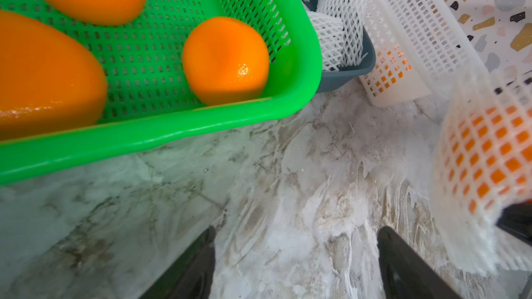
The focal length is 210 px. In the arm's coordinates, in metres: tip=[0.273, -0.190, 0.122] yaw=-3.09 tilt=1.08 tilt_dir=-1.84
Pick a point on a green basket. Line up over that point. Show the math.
Green basket: at (192, 131)
Where the gripper would land: (230, 244)
Error right in the image: about -0.050 m
Error up in the image: about 0.044 m
Image right, in the arm's axes = (cos(yaw), sin(yaw)) = (cos(-3.09), sin(-3.09)) = (-0.999, -0.052)
Image up, in the arm's axes = (-sin(yaw), cos(yaw)) = (0.052, -0.999)
Move = error right * image right + error up * image up = -0.050 * (-0.999, -0.052) + 0.044 * (0.052, -0.999) = (0.052, -0.041) m
Goal = tip + move = (0.273, -0.190) + (0.052, -0.041) = (0.325, -0.231) m
Length of the move = sqrt(0.052^2 + (-0.041)^2) = 0.066 m
Lined up before moving (within 0.02 m)? 0.066 >= 0.02, so no
